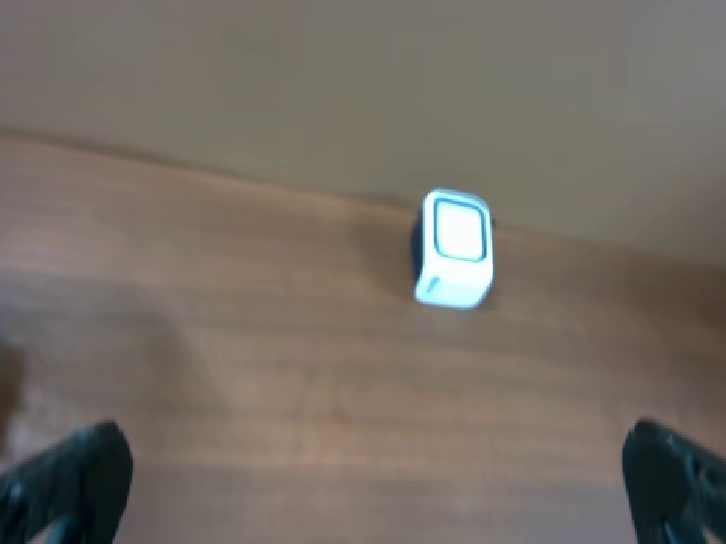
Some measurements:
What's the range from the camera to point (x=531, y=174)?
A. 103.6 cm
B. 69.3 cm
B
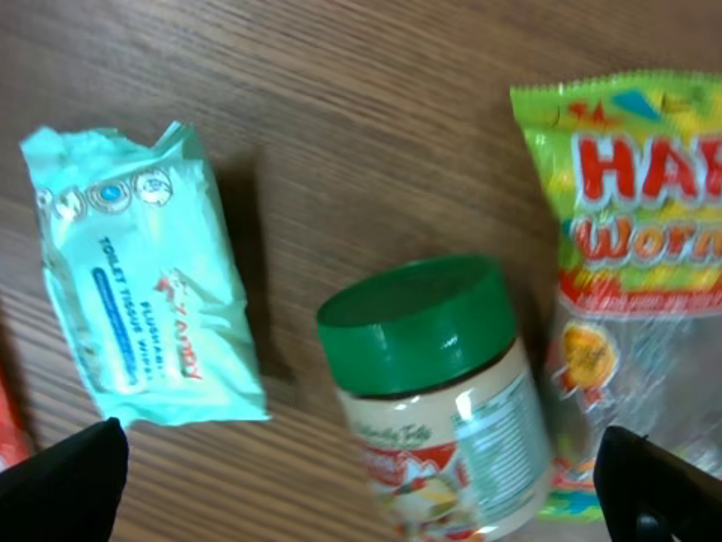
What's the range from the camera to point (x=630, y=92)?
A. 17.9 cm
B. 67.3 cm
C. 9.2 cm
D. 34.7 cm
A
